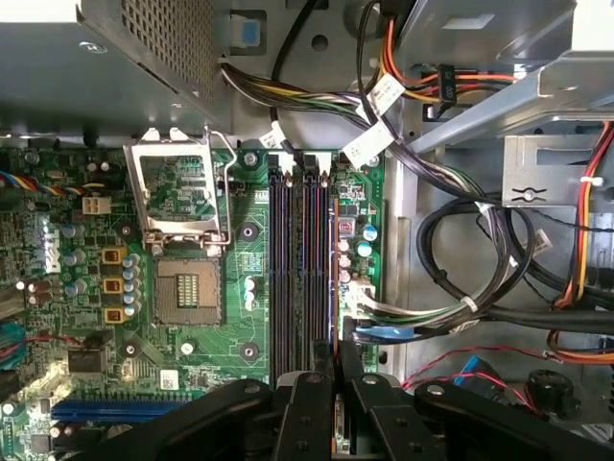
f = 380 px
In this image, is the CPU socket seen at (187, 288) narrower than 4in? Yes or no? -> yes
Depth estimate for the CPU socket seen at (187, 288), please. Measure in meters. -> Close to 0.231m.
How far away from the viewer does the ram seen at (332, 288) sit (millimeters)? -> 218mm.
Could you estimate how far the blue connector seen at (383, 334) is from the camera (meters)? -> It's 0.215m away.
